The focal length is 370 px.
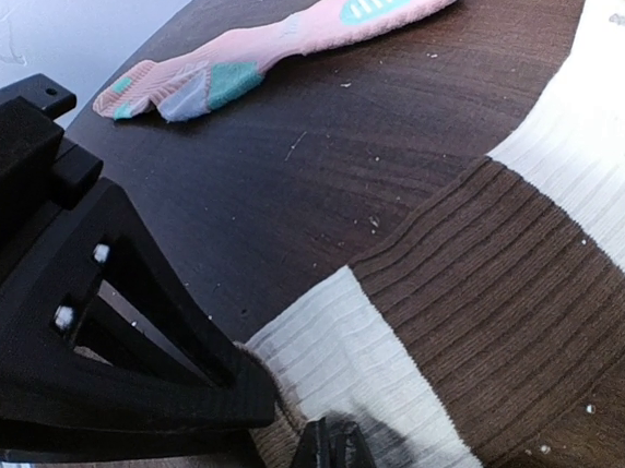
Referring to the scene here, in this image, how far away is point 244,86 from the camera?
222mm

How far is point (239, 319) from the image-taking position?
136 millimetres

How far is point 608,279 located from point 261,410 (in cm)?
10.5

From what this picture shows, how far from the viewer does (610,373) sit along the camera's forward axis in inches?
2.70

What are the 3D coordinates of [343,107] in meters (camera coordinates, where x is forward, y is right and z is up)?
(0.173, 0.015, 0.062)

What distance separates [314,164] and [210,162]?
0.073 meters

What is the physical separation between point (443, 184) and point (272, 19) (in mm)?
252

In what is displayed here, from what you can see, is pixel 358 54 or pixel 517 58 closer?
pixel 517 58

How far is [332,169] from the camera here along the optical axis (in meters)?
0.154

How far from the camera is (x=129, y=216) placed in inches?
3.67

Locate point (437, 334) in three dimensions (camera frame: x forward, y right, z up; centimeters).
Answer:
(9.6, 3.4, -2.8)

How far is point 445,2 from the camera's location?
0.171 meters

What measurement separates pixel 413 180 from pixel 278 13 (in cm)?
24.9

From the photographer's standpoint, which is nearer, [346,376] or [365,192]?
[346,376]

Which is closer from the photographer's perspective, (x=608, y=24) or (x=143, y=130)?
(x=608, y=24)

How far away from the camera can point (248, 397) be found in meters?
0.097

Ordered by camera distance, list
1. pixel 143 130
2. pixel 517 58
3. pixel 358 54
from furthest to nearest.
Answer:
1. pixel 143 130
2. pixel 358 54
3. pixel 517 58

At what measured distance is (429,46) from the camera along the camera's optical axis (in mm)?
171

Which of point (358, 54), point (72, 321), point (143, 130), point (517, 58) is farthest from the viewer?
point (143, 130)

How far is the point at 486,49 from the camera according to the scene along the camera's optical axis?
15.1cm

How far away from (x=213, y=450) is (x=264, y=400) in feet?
0.081

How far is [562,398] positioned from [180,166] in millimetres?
221

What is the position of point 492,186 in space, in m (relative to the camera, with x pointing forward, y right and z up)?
(0.112, 0.059, 0.016)
